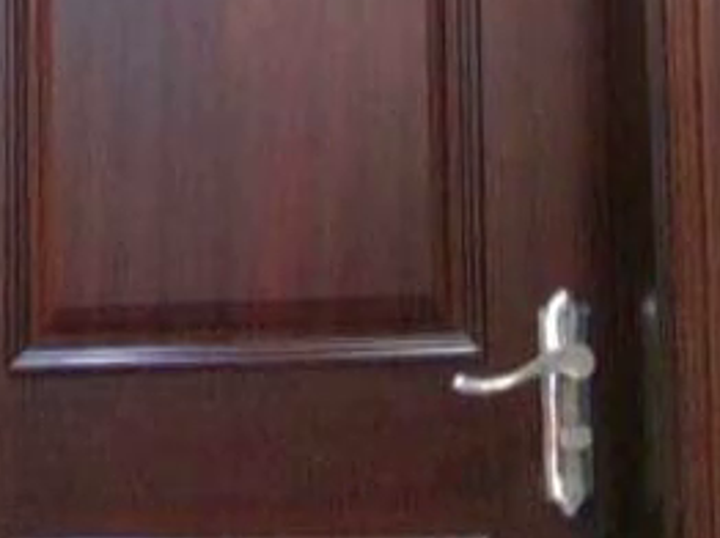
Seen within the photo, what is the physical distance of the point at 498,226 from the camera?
836mm

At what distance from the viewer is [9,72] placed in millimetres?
835

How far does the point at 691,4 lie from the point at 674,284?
6.36 inches

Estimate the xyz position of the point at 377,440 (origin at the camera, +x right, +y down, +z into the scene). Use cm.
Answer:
(1.3, 11.6, 81.8)

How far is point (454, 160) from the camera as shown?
2.757 feet

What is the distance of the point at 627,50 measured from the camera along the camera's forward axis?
808 mm

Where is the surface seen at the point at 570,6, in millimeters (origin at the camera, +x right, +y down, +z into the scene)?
(181, -175, 851)

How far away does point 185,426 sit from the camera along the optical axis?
2.675ft

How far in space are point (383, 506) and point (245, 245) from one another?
0.22 m

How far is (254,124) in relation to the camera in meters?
0.84

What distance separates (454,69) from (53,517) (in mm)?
485

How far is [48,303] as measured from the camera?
820mm

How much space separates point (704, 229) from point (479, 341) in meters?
0.20

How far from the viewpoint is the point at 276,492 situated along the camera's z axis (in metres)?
0.81

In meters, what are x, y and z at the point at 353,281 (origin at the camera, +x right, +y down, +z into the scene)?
(-0.009, 0.008, 0.830)

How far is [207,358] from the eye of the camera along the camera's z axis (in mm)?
821

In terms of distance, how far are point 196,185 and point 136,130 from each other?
71 mm

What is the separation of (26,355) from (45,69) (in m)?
0.21
